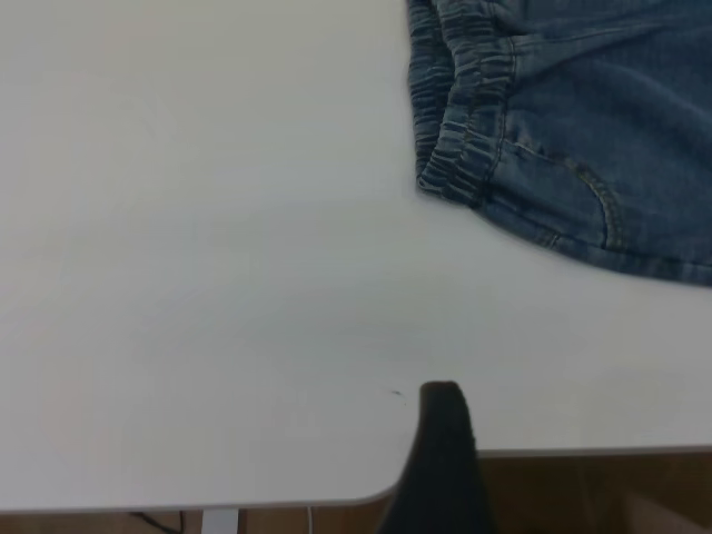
**Find which of the point at (127, 294) and the point at (250, 39) lies farther from the camera.**
The point at (250, 39) is further away.

**Find which of the point at (73, 75) and the point at (332, 293) lies farther from the camera.**
The point at (73, 75) is further away.

**What is the depth value of the point at (50, 199) in cm?**
50 centimeters or so.

**What's the depth to the point at (534, 47) in cm?**
46 centimeters from the camera.

**Not the pixel distance, the real one: how far is the point at (534, 47) from the point at (73, 75) in cm?**
Around 35 centimeters.

**From this vantage point, how far off is the point at (73, 92) in cm?**
Maybe 53 centimeters.

